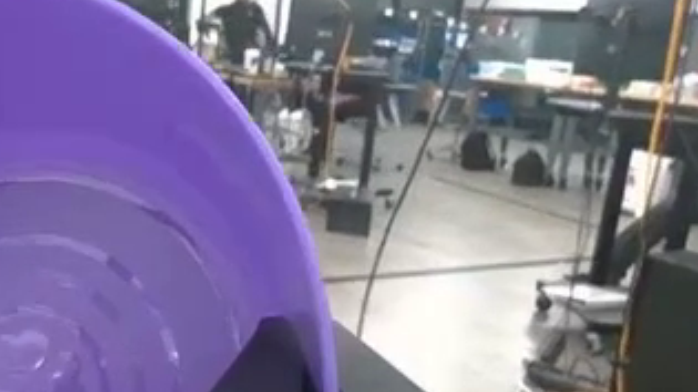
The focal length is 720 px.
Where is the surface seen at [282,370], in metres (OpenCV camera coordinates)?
(-0.008, 0.021, 0.084)

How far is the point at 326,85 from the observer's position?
4.892 meters

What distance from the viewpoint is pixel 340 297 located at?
331.8cm

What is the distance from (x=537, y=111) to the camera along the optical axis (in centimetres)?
600.7

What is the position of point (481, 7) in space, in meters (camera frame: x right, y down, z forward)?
(0.944, -1.375, 5.518)

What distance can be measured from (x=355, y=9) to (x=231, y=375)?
212.95 inches

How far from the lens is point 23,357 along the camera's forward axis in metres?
0.124

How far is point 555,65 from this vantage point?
575.7 cm

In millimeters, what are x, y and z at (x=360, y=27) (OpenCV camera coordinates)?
(58, -1222, 5354)

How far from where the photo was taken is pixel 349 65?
4971 mm

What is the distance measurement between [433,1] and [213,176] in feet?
18.437

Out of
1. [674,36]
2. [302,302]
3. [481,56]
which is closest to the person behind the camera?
[302,302]

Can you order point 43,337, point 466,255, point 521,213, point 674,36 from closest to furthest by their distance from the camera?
point 43,337 → point 674,36 → point 466,255 → point 521,213

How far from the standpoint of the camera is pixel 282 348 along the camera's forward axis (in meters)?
0.091

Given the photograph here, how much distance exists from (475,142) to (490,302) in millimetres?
2709

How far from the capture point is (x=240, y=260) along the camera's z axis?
118 millimetres

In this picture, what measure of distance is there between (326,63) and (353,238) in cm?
138.0

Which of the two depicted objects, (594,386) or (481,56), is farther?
(481,56)

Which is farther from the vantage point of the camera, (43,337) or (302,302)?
(43,337)

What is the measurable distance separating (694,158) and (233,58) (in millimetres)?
3287

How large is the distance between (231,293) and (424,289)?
3.513m

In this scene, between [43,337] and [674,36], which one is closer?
[43,337]

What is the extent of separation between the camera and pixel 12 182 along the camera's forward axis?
0.420 feet
